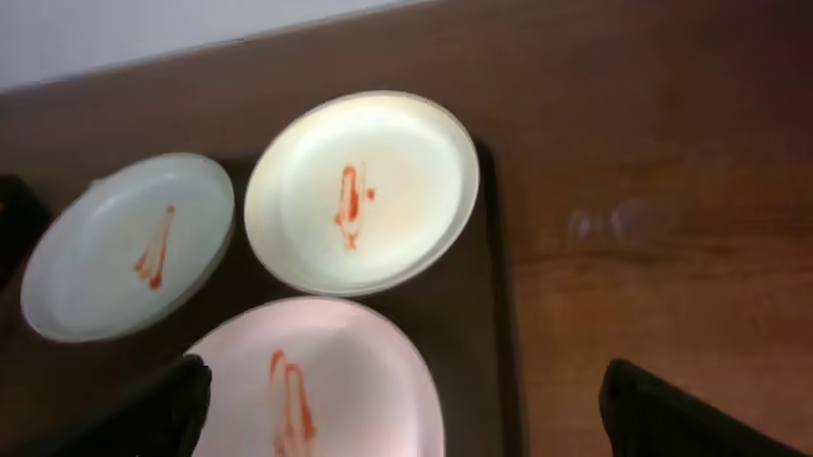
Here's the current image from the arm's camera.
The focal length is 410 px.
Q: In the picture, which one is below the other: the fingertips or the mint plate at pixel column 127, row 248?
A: The fingertips.
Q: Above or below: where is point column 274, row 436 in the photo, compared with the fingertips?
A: Below.
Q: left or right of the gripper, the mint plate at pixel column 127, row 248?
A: Left.
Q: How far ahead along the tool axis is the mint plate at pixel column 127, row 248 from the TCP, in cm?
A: 25.4 cm.
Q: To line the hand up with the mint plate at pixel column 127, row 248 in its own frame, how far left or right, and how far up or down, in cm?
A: Left: 25.0 cm and down: 9.9 cm.
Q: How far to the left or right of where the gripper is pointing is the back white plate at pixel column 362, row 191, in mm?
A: Left: 36 mm.
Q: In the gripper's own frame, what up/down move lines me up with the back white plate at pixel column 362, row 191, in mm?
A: Down: 47 mm.
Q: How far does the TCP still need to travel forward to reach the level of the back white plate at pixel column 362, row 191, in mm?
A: 262 mm.
